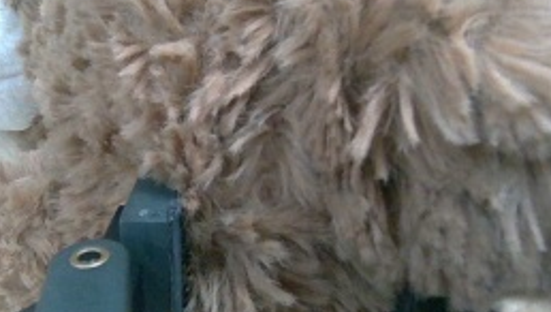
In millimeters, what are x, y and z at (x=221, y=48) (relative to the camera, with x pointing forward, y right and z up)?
(75, -9, 18)

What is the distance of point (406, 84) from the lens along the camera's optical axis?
0.211 feet

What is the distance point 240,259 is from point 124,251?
0.020 m

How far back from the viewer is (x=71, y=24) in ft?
0.296

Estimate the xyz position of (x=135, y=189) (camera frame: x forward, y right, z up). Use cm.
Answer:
(8.0, -2.5, -0.6)

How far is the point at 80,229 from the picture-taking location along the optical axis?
10.1cm

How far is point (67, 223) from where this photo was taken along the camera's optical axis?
0.104 meters

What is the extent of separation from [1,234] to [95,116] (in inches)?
2.29

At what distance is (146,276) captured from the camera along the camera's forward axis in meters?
0.075

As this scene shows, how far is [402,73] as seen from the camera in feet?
0.213

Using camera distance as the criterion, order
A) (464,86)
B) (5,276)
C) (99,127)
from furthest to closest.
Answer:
1. (5,276)
2. (99,127)
3. (464,86)

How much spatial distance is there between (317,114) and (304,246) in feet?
0.072

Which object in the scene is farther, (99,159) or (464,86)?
(99,159)

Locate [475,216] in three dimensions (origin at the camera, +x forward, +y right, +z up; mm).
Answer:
(64, 26, -8)

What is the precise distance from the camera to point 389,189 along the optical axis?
6.9 cm

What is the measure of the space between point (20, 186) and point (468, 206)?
0.347ft

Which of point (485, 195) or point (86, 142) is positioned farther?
point (86, 142)

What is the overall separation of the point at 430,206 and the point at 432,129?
0.011 m

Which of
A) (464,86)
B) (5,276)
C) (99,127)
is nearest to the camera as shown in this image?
(464,86)

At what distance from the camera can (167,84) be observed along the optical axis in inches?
3.11

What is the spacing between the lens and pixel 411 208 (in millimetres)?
68

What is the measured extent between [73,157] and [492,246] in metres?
0.082

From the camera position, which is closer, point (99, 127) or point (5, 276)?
point (99, 127)
